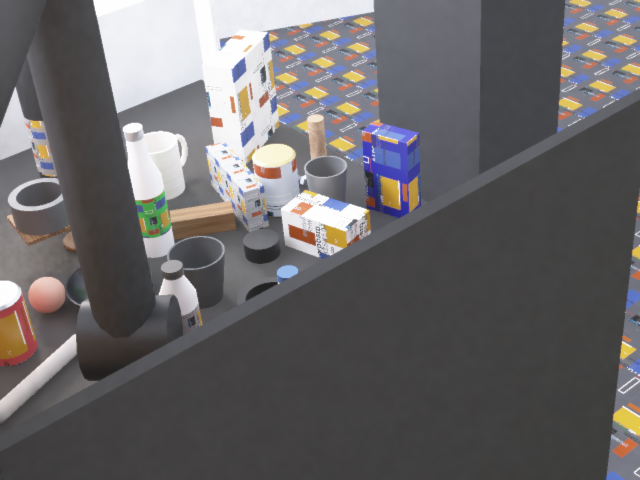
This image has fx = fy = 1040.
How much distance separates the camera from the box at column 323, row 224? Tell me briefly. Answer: The depth is 165 cm.
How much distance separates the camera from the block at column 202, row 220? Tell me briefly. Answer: The depth is 177 cm.
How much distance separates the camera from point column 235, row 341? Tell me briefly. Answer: The depth is 104 cm.
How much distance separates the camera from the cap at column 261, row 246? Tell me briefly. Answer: The depth is 169 cm.
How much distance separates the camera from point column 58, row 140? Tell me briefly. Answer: The depth is 113 cm.
